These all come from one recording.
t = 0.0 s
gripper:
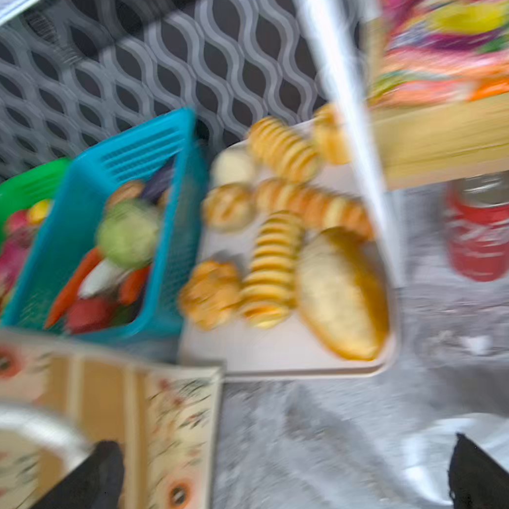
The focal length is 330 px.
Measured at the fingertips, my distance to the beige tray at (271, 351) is 11.7 in.
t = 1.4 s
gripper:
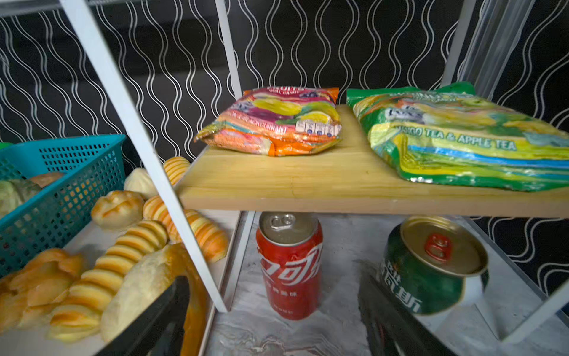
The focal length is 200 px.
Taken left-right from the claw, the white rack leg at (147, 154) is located 3.1 in left.
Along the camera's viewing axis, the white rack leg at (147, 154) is 5.0 in out.
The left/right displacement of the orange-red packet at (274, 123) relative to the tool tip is 0.1 in right.
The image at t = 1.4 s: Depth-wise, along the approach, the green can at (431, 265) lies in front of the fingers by 1.4 in.
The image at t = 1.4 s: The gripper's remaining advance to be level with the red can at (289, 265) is 2.2 in.
